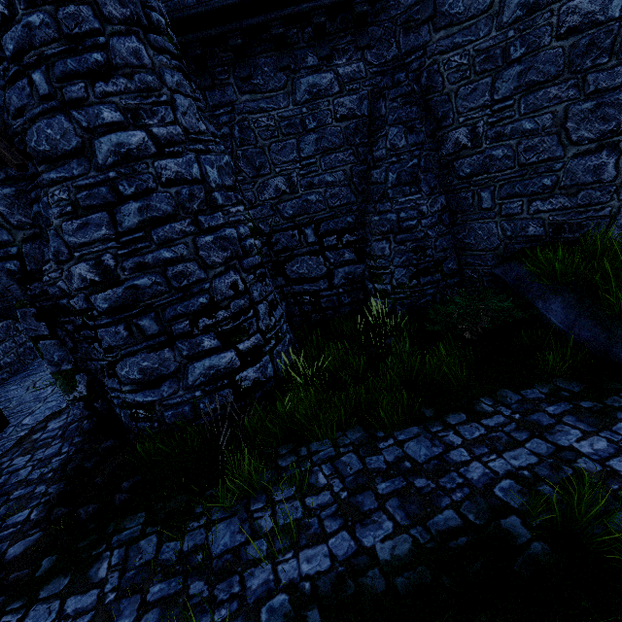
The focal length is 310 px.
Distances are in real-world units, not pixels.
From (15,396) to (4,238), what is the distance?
6444 mm

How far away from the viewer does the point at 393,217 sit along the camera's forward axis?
800cm

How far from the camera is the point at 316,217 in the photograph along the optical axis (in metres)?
9.02

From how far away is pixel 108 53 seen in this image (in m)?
5.03

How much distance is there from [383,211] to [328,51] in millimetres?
4014

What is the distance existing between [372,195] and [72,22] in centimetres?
661

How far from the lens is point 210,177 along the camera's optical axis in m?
5.83

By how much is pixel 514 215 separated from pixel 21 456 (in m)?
12.0

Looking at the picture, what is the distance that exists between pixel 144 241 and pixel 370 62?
23.3ft

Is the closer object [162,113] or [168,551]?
[168,551]

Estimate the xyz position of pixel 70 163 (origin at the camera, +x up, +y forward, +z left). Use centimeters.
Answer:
(240, 508, 393)

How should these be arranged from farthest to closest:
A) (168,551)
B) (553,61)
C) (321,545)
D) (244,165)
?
(244,165)
(553,61)
(168,551)
(321,545)

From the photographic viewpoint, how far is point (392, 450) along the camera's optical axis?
14.6ft

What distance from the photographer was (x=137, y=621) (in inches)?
123

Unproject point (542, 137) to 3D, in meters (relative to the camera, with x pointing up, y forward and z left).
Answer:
(3.67, 6.57, -4.90)

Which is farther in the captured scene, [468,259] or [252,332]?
[468,259]

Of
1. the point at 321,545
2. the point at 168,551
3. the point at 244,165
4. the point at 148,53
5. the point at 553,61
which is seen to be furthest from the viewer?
the point at 244,165

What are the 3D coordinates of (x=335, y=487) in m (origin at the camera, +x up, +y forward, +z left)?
(-2.33, 4.10, -0.33)

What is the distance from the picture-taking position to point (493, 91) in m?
6.81

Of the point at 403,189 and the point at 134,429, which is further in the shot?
the point at 403,189

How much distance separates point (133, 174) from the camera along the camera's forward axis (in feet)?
17.2

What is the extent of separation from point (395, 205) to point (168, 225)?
5.43m

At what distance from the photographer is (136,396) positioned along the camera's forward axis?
6066mm
